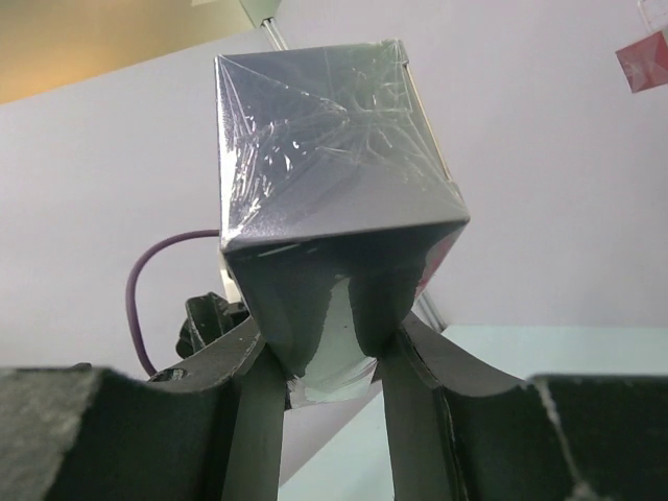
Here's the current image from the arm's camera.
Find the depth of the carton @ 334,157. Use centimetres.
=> I'd estimate 7.1 cm.
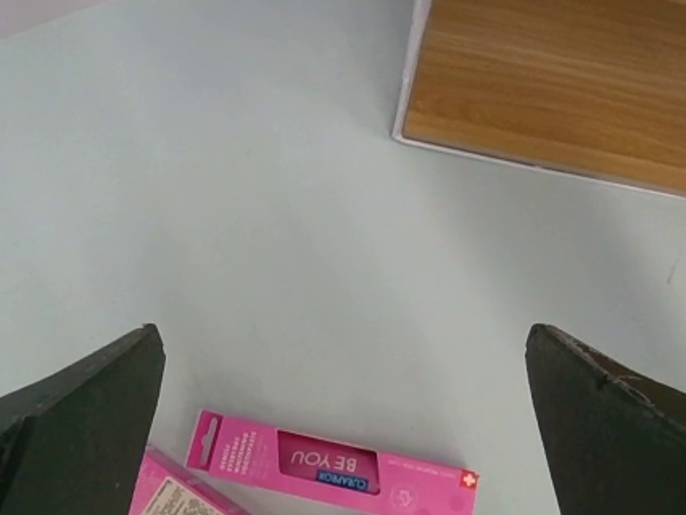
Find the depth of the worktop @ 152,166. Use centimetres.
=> I'd estimate 46.5 cm.
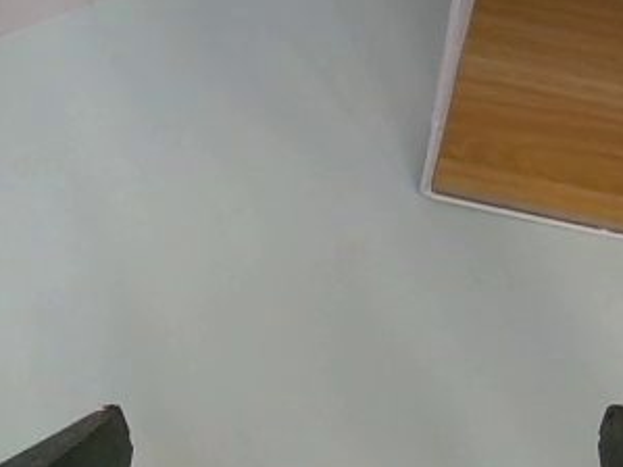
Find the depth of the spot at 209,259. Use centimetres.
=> I'd estimate 47.2 cm.
